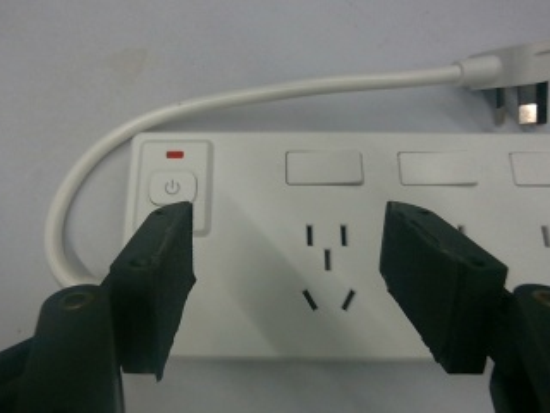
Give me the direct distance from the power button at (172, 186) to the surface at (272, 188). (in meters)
About 0.038 meters, straight-line.
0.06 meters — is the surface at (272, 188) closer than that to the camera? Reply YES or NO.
NO
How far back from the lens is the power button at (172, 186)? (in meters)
Roughly 0.142 meters.
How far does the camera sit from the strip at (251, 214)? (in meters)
I'd say 0.142 meters.
